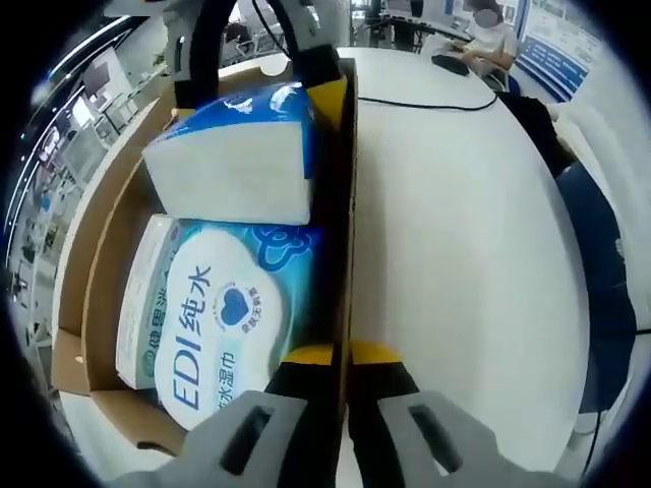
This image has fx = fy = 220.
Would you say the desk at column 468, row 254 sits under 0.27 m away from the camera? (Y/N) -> Y.
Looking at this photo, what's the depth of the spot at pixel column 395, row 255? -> 0.154 m.
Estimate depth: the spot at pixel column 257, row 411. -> 0.046 m.
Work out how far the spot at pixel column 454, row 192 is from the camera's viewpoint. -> 0.176 m.
